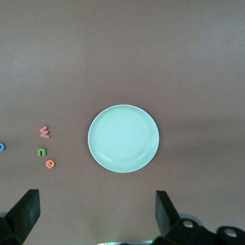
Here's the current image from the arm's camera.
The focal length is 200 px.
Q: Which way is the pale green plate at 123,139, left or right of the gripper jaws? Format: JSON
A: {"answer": "right"}
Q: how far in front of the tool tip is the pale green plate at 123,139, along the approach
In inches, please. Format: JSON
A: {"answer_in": 16.0}
